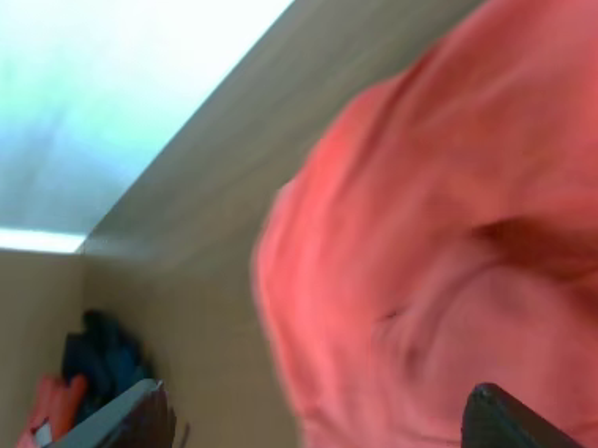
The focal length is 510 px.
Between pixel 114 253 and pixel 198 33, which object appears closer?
pixel 198 33

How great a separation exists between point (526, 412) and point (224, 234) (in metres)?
0.372

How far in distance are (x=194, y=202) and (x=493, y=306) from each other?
35.0 centimetres

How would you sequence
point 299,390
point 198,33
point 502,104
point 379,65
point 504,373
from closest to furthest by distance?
point 504,373 → point 502,104 → point 379,65 → point 299,390 → point 198,33

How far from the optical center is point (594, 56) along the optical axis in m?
0.184

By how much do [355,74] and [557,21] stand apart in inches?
5.06

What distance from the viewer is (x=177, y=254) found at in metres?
0.525

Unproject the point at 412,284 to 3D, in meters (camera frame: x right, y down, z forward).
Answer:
(0.054, 0.029, 0.243)

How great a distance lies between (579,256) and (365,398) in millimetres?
136

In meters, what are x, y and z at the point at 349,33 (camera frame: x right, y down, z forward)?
(0.032, -0.118, 0.315)

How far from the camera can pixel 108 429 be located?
72mm

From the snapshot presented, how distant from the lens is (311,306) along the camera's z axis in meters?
0.302

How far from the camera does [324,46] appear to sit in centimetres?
33.7

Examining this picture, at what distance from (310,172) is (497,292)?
0.455 feet

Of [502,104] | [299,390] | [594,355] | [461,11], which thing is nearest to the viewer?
[594,355]

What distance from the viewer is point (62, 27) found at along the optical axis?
0.403m

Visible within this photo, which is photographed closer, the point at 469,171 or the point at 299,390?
the point at 469,171

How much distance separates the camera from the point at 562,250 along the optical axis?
18.3cm

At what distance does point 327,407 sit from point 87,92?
14.79 inches

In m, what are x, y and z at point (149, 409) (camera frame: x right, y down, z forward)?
(-0.025, 0.031, 0.086)

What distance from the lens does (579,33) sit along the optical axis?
0.189m

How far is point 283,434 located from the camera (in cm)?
33.1

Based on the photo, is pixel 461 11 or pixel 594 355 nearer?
pixel 594 355
